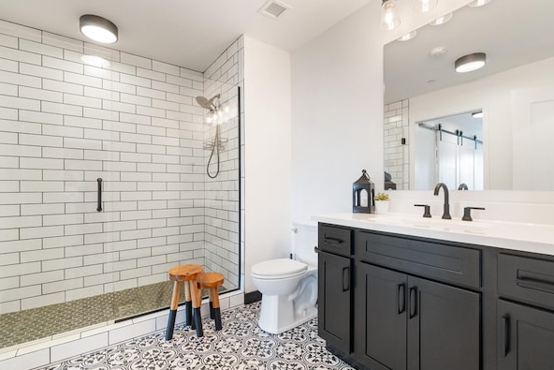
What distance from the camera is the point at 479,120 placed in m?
1.47

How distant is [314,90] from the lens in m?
2.47

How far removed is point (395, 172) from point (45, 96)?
9.74 ft

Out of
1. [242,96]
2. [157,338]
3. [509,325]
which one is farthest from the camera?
[242,96]

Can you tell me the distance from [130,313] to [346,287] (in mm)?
1639

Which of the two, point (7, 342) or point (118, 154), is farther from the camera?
point (118, 154)

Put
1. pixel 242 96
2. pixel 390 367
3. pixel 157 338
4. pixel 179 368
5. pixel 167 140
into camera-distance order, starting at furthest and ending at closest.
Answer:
1. pixel 167 140
2. pixel 242 96
3. pixel 157 338
4. pixel 179 368
5. pixel 390 367

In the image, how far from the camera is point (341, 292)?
4.95ft

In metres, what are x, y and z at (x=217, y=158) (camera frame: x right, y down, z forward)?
(-0.64, -0.28, 2.84)

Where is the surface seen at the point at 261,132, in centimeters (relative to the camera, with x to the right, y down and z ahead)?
(-15, -50, 253)

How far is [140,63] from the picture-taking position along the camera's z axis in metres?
2.83

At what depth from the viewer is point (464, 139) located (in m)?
1.54

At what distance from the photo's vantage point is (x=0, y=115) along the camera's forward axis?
2119 millimetres

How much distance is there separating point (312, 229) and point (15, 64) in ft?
9.18

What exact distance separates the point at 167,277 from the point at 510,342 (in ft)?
9.32

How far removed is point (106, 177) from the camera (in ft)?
8.49

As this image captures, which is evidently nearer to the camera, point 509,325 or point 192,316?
point 509,325

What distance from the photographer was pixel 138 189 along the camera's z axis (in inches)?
110

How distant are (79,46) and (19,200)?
1437 millimetres

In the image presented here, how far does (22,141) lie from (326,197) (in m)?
2.58

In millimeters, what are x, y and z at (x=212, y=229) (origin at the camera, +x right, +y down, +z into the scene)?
(-712, 490, 2941)

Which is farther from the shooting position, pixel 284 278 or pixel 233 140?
pixel 233 140

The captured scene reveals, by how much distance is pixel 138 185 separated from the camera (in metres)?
2.80
